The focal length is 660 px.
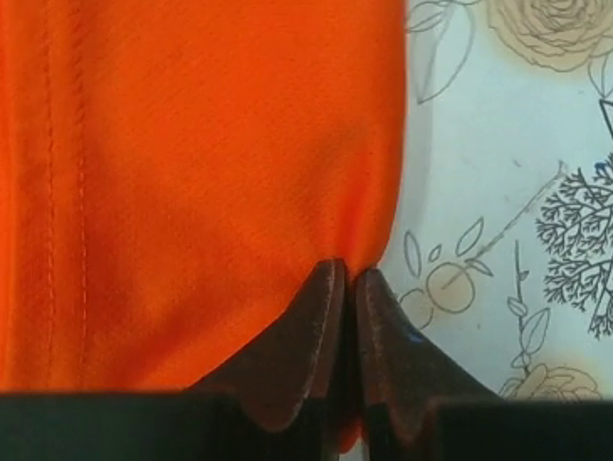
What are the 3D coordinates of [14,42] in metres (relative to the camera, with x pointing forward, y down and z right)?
(0.142, -0.040, -0.062)

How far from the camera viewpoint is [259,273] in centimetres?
15.1

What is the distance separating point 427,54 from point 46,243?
0.097 m

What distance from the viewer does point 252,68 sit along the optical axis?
14.6 centimetres

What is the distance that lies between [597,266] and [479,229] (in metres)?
0.032

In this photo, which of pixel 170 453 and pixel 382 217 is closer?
pixel 170 453

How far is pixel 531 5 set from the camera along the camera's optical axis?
15.5cm

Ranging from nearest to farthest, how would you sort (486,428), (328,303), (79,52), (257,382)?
(486,428)
(257,382)
(328,303)
(79,52)

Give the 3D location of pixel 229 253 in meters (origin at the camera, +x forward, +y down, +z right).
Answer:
(0.151, 0.005, -0.017)

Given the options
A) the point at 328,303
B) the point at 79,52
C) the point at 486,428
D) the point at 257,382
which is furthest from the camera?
the point at 79,52

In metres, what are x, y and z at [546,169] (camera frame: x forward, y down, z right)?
(0.158, -0.015, 0.059)

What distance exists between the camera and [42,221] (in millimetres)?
148

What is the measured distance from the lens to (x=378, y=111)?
0.148 meters

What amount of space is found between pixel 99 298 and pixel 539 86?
0.377 ft

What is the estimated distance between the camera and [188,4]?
0.143 metres

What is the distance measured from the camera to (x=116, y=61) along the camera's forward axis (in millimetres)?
144

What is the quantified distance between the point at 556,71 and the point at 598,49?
0.012 meters

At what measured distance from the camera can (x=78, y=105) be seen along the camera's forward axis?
145 millimetres

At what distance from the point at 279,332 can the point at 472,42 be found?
92mm

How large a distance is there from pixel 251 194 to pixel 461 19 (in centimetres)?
6.6

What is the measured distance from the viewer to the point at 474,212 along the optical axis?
0.158 m

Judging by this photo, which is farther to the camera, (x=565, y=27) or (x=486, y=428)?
(x=565, y=27)

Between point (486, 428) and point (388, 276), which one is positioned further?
point (388, 276)
